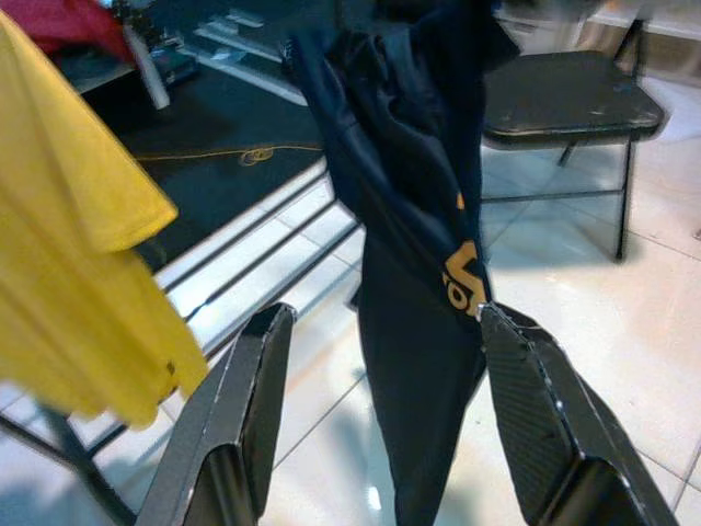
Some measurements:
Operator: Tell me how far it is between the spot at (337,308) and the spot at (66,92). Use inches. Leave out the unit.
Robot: 29.2
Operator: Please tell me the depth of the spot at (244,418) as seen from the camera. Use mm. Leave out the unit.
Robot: 71
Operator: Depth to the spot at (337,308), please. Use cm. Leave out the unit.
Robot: 102.5
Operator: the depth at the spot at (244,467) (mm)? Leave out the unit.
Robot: 68
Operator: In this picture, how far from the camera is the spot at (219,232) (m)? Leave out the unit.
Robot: 1.173
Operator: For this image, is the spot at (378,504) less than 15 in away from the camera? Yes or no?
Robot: no
